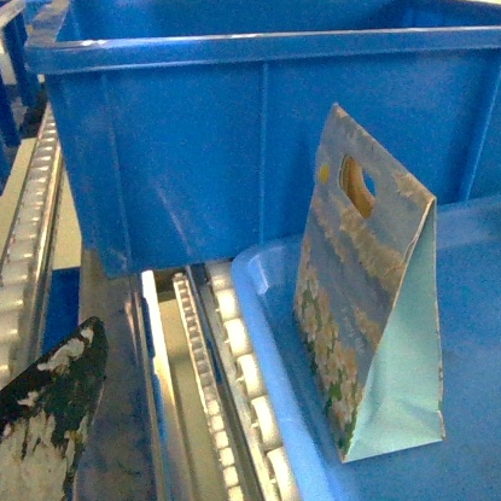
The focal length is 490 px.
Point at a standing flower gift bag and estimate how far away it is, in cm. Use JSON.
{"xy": [367, 308], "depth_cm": 22.6}
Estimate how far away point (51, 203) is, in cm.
56.0
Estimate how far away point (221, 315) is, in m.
0.370
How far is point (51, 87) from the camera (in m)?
0.287
